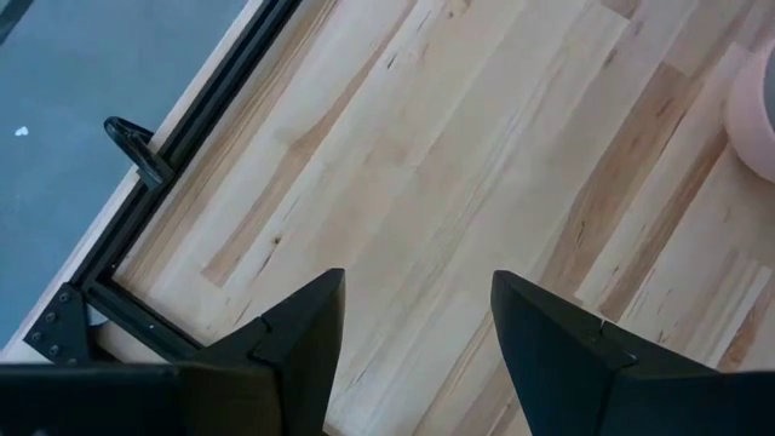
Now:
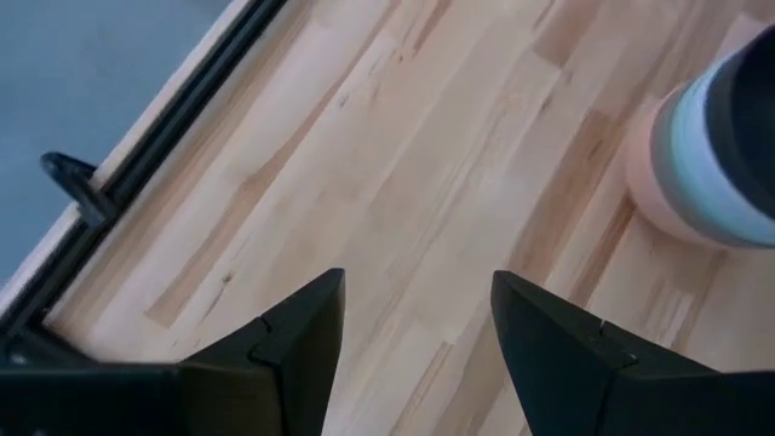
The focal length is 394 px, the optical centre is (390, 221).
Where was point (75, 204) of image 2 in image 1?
[135, 167]
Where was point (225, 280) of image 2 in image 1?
[275, 242]
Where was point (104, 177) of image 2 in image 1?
[161, 141]
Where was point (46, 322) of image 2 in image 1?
[115, 277]
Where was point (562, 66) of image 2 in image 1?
[630, 16]
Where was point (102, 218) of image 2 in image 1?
[160, 180]
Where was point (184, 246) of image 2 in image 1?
[236, 208]
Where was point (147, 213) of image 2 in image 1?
[200, 176]
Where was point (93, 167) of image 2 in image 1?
[151, 133]
